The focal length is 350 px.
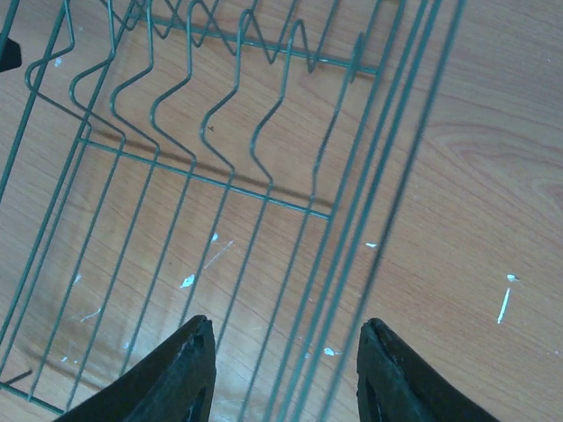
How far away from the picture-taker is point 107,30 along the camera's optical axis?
0.29m

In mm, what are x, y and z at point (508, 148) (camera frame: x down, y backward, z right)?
(-42, -235, 153)

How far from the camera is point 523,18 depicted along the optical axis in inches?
9.44

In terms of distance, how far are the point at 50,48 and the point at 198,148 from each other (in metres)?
0.16

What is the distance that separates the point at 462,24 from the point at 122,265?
12.12 inches

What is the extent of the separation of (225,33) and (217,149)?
0.09m

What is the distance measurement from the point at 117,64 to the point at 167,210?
5.16 inches

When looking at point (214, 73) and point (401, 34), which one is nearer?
point (401, 34)

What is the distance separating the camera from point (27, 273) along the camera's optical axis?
0.29 meters

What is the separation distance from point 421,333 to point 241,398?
134 millimetres

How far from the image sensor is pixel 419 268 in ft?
0.78

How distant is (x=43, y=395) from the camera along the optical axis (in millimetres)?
277

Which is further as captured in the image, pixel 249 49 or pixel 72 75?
pixel 72 75

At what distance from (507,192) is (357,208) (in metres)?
0.10

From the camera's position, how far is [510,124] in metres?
0.24

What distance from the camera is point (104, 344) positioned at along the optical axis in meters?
0.27

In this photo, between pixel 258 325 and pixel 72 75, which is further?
pixel 72 75

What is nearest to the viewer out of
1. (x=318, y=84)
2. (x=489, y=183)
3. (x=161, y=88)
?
(x=489, y=183)

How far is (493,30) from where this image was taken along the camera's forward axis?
0.24 meters

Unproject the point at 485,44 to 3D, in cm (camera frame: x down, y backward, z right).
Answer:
(-11.6, -24.2, 14.3)

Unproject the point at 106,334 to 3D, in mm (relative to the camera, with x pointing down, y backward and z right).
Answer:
(96, -272, -135)

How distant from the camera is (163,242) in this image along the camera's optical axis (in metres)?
0.27

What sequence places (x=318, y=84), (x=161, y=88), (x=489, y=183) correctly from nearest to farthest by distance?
(x=489, y=183)
(x=318, y=84)
(x=161, y=88)
